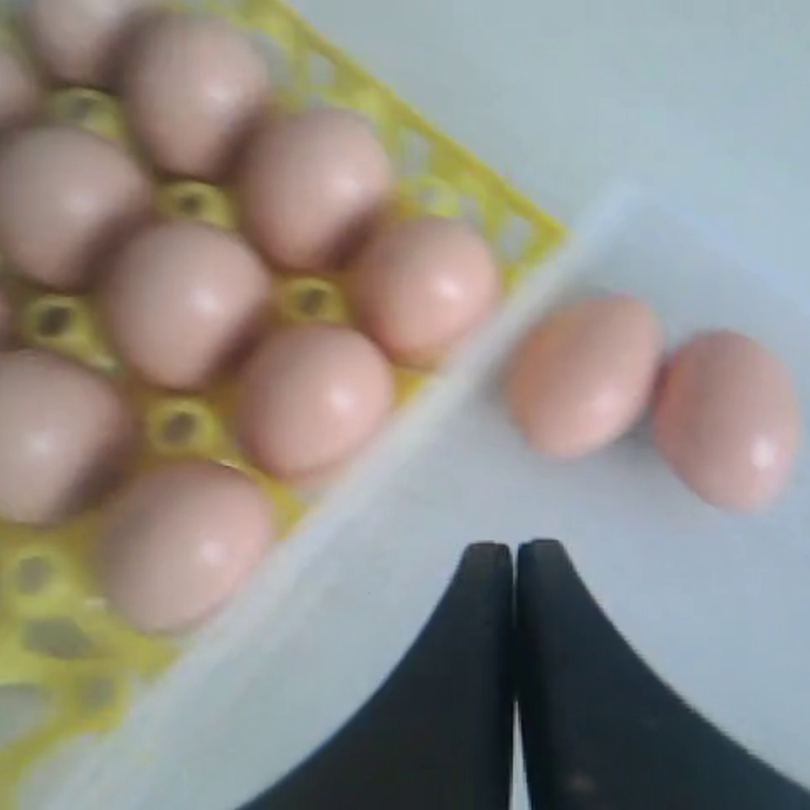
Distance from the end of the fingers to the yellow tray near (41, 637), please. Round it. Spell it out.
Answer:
six inches
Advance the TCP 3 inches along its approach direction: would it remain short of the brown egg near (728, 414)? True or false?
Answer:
true
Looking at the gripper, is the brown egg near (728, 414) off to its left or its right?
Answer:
right
